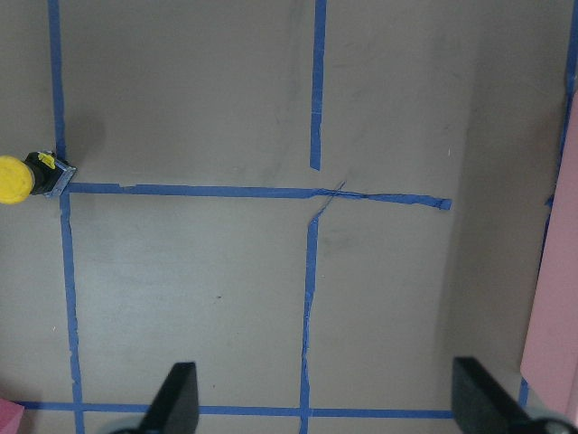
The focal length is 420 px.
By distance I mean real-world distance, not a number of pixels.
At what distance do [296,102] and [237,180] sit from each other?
9.2cm

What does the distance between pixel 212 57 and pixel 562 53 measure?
325 mm

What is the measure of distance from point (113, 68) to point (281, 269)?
0.815 feet

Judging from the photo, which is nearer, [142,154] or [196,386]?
[196,386]

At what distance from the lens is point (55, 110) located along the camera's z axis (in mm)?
394

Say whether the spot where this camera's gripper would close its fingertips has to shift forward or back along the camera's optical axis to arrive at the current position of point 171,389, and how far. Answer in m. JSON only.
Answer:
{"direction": "back", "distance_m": 0.035}

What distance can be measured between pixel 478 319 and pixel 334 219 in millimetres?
185

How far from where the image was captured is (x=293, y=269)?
424mm

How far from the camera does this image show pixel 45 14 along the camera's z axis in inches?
14.91

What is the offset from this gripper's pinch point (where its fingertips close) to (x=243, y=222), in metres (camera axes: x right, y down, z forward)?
(-0.058, -0.054, 0.255)

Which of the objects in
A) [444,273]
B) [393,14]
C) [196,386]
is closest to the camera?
[196,386]

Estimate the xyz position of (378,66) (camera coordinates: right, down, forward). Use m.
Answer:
(0.082, -0.141, 0.389)

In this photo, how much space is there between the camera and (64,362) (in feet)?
1.45

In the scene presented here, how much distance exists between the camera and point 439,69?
390 millimetres

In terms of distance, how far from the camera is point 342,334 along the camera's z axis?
0.44m

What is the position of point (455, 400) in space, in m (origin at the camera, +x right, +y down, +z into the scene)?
(0.057, 0.062, 0.143)

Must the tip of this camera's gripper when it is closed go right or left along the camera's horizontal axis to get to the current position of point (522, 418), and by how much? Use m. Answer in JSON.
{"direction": "right", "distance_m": 0.050}

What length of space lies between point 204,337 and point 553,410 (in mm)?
337

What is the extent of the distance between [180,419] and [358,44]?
354mm

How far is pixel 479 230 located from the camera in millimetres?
418

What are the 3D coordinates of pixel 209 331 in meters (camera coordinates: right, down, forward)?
(-0.084, 0.117, 0.436)

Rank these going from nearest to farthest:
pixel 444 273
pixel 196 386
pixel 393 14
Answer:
pixel 196 386 → pixel 393 14 → pixel 444 273

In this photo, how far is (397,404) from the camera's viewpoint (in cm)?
45.3

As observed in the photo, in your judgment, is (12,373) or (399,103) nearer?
(399,103)

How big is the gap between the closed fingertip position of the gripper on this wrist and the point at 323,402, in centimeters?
32.4

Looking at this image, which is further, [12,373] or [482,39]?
[12,373]

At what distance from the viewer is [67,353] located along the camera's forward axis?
44.0 centimetres
